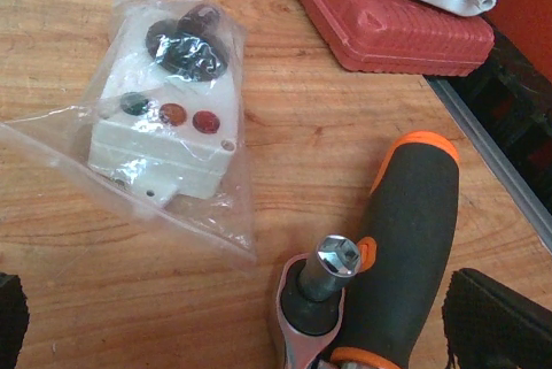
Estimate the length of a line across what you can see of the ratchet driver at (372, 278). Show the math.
True span ≈ 5.3 cm
Edges: (295, 256), (434, 297)
Apparent span = √((434 − 295)² + (297 − 256)²) = 145 px
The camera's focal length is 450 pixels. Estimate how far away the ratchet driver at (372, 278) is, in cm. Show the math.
Distance from the camera = focal length × true span ÷ apparent span = 450 × 5.3 ÷ 145 = 16.4 cm
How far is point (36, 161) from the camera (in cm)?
19.6
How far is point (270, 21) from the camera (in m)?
0.315
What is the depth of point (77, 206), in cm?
18.6
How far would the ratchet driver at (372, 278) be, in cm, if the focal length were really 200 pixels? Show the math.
Distance from the camera = focal length × true span ÷ apparent span = 200 × 5.3 ÷ 145 = 7.3 cm
